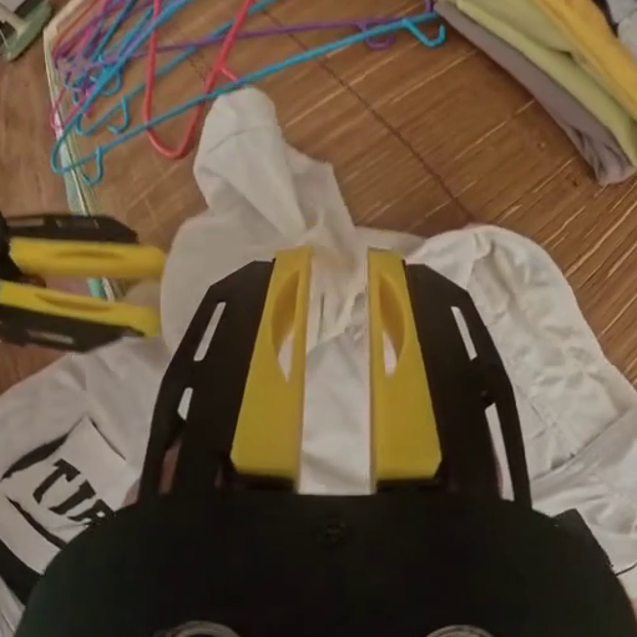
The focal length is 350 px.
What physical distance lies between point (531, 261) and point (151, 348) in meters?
0.29

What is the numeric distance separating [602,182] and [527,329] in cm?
13.8

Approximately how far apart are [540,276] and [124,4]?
22.96 inches

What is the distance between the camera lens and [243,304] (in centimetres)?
9.3

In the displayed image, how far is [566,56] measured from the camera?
0.553ft

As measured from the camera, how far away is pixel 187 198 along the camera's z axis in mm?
286

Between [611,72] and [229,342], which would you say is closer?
[229,342]

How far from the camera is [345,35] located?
257mm

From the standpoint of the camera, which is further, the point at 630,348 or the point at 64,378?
the point at 64,378

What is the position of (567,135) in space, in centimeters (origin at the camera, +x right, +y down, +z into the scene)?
(21.2, -14.5, 22.0)

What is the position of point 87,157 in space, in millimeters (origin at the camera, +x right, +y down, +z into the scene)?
(-253, -163, 302)

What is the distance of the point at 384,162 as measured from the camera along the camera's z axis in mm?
252

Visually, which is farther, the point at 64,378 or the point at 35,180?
the point at 35,180

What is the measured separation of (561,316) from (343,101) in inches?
9.66

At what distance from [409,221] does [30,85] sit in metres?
2.08

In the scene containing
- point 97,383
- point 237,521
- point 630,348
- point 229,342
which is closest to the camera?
point 237,521

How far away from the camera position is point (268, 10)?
27.4cm

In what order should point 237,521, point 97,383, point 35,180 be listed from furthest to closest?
1. point 35,180
2. point 97,383
3. point 237,521

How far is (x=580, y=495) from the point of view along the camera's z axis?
206mm

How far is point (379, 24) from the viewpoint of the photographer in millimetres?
248

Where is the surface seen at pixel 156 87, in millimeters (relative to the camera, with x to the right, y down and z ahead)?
(-180, -241, 298)

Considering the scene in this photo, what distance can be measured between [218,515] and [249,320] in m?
0.05

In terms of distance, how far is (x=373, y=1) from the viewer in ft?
0.82
